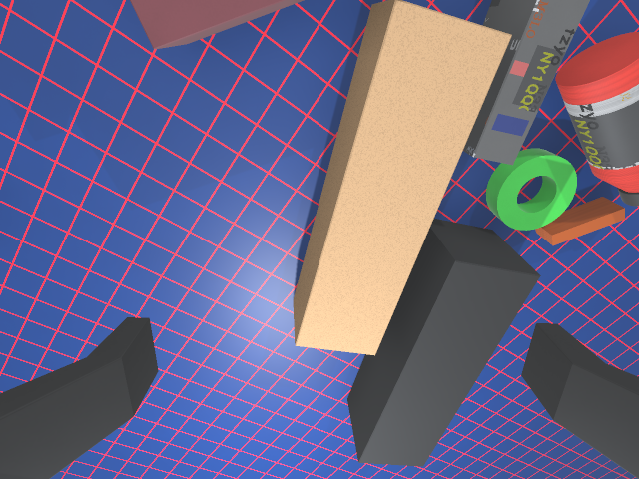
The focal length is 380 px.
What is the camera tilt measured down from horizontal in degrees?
~61 degrees

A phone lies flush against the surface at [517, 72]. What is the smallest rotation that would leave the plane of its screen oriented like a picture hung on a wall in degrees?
~90 degrees

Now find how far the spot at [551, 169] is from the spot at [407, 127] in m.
~0.144 m

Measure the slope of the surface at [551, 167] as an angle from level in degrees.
~0 degrees

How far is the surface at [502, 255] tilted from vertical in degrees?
~0 degrees

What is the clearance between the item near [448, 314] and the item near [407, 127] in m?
~0.020 m

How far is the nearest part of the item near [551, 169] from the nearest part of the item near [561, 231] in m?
~0.008 m

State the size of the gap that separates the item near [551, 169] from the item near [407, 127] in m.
~0.065 m

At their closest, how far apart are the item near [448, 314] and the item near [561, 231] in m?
~0.039 m

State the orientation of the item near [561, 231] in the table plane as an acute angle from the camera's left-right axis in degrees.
~22 degrees

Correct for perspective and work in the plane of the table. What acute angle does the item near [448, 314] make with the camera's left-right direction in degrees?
~76 degrees

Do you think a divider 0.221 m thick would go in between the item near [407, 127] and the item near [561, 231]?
no

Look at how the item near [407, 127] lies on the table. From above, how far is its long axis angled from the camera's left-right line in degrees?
~76 degrees

